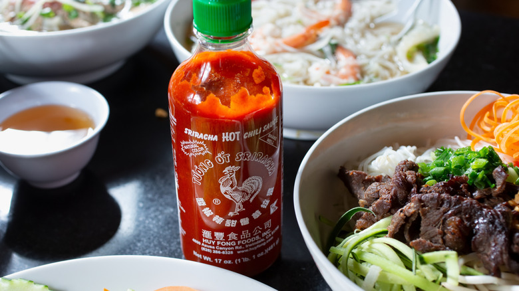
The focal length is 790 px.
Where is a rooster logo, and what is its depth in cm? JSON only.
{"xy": [237, 190], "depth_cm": 49.0}
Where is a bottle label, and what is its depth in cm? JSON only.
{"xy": [229, 188], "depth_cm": 48.8}
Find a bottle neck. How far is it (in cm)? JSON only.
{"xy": [223, 41], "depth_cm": 46.1}
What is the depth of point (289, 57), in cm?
70.5
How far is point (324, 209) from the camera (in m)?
0.55
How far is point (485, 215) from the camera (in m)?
0.46
